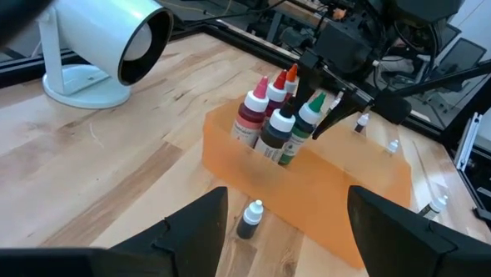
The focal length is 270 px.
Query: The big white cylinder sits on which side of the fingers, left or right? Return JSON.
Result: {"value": "left"}
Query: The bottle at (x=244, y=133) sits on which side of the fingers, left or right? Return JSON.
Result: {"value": "left"}
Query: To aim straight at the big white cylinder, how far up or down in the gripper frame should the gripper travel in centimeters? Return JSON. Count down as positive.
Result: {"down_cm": -8.7}
